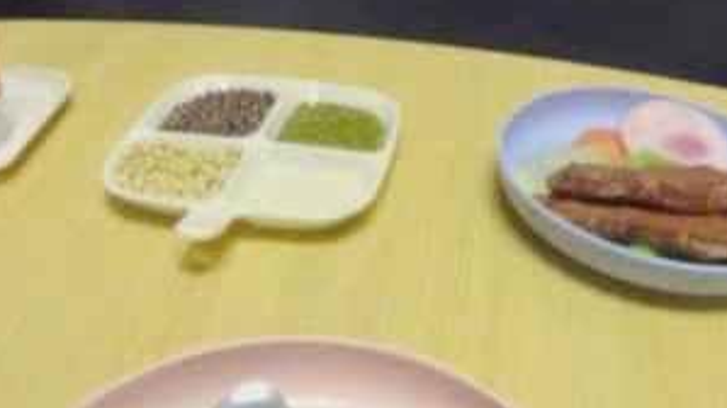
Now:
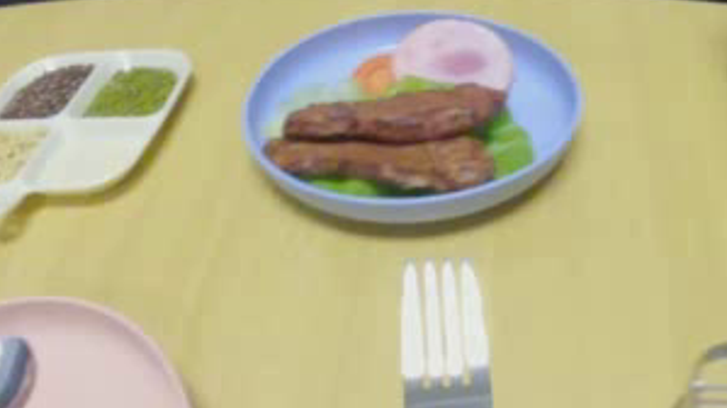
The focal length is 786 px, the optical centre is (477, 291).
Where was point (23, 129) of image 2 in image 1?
[204, 146]
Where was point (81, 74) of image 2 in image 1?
[260, 99]
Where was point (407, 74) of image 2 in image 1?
[640, 148]
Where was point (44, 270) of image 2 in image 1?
[270, 308]
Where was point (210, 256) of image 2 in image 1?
[481, 309]
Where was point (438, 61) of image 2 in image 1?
[666, 141]
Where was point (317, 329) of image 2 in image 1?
[637, 394]
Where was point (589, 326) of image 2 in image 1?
out of view
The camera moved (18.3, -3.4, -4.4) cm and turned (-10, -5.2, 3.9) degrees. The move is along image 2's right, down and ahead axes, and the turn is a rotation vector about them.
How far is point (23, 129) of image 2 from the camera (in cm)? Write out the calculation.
Match in image 1: (204, 146)
Lens distortion: too large to triangulate
Depth by eye ≈ 46.7 cm
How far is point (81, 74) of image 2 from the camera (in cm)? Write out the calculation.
Match in image 1: (260, 99)
Lens distortion: too large to triangulate
Depth by eye ≈ 51.1 cm
